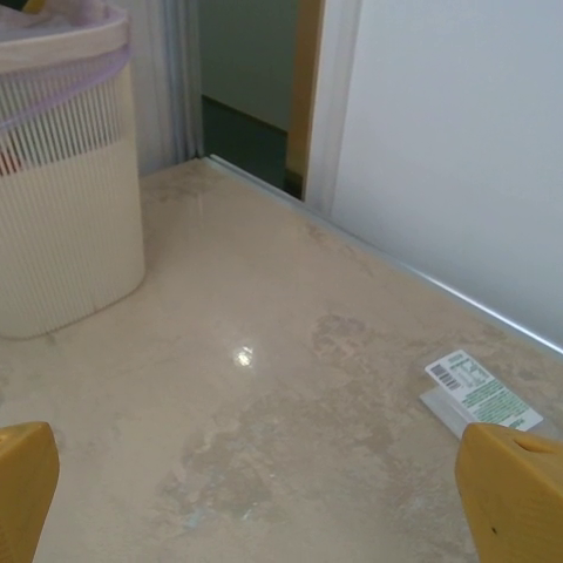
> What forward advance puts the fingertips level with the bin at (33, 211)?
Estimated 33.4 cm.
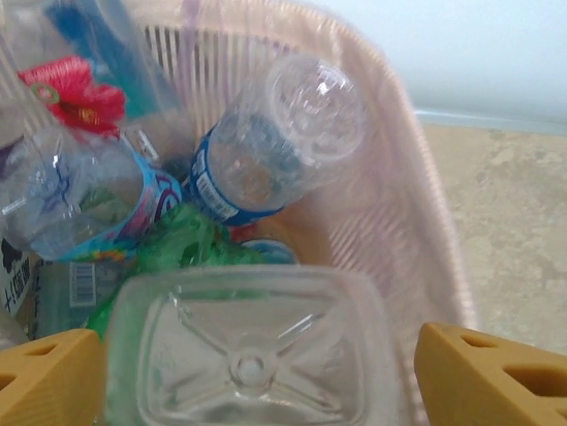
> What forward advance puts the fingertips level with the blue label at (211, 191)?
Estimated 12.5 cm.
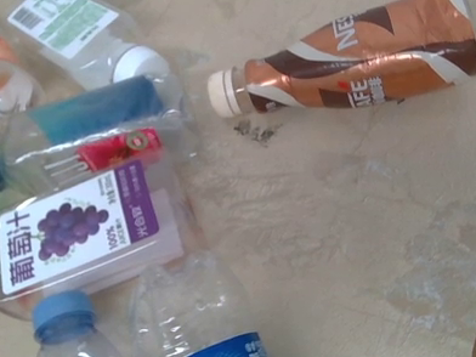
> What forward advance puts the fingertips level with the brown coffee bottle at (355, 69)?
Estimated 20.5 cm.
